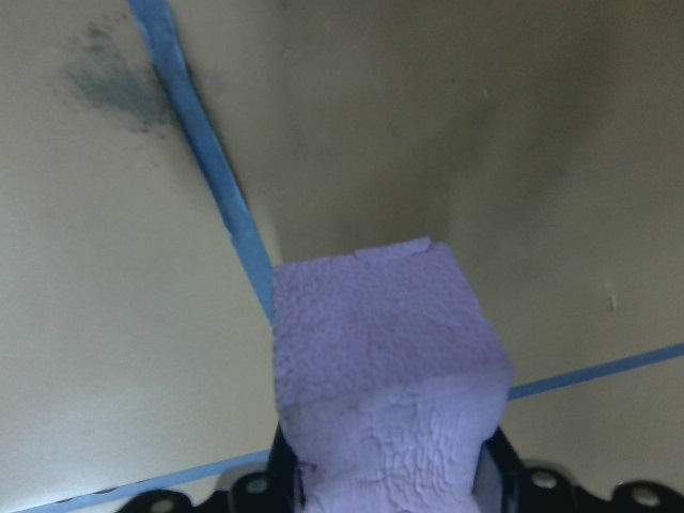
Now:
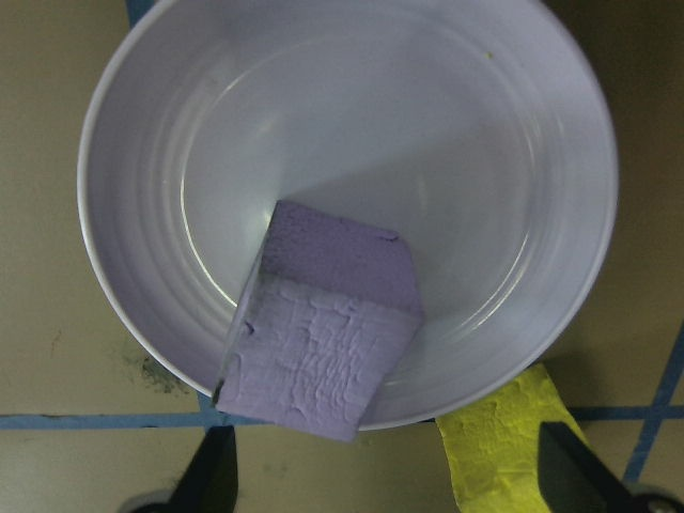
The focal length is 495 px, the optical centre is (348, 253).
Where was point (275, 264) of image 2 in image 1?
moved
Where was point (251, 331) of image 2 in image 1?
moved
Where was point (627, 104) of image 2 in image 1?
out of view
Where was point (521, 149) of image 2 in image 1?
out of view
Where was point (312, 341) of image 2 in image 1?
moved
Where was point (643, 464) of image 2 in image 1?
out of view
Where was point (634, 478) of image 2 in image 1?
out of view
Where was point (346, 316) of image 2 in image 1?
moved
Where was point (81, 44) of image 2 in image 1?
out of view
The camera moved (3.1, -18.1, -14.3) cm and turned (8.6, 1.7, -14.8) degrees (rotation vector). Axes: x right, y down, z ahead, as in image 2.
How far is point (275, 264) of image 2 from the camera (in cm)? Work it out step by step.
In image 1: it moved, so can't triangulate
Estimated depth ≈ 15.8 cm
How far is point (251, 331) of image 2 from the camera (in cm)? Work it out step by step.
In image 1: it moved, so can't triangulate
Estimated depth ≈ 16.1 cm
